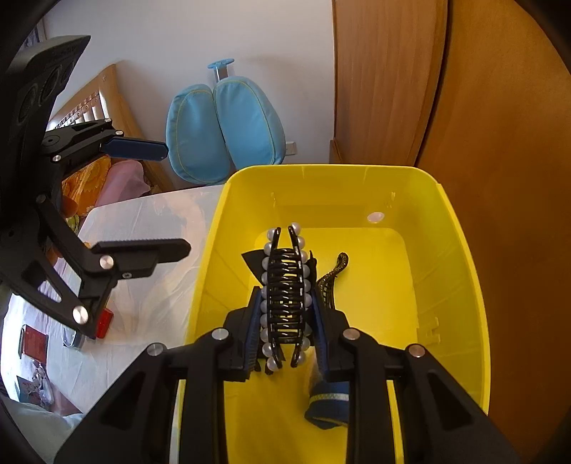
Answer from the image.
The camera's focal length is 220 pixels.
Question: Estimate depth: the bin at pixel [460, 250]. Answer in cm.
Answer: 15.2 cm

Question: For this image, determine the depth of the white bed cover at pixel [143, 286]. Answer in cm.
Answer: 29.3 cm

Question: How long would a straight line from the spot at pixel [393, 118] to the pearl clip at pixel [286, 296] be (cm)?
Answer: 43.5 cm

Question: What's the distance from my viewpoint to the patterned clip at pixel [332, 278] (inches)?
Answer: 9.6 in

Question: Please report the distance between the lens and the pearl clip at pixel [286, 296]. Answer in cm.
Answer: 10.5 cm

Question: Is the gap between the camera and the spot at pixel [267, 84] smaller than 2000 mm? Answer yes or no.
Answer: yes

